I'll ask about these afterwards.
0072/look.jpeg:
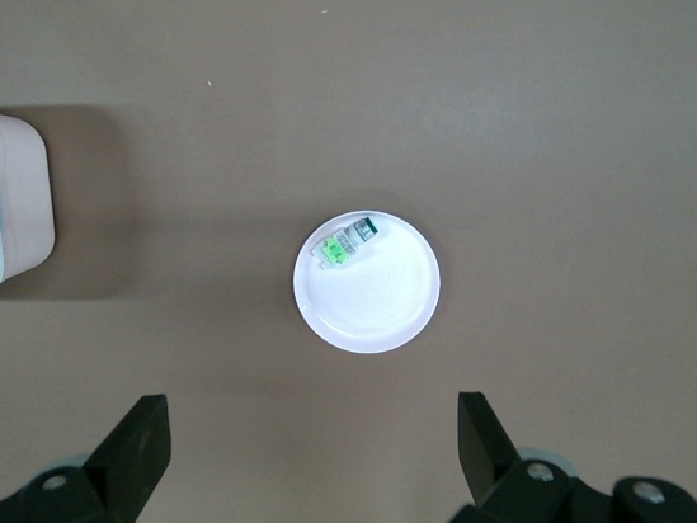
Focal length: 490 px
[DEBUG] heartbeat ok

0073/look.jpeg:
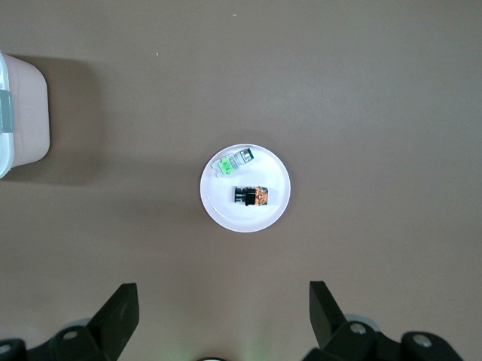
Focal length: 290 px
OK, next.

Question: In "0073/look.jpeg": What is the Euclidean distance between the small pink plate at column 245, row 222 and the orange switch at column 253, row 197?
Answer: 6.8 cm

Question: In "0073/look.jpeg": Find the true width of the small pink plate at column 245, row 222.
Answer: 18.6 cm

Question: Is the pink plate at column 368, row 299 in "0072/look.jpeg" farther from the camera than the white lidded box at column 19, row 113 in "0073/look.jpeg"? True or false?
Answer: true

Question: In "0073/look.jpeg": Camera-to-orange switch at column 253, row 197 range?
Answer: 58.8 cm

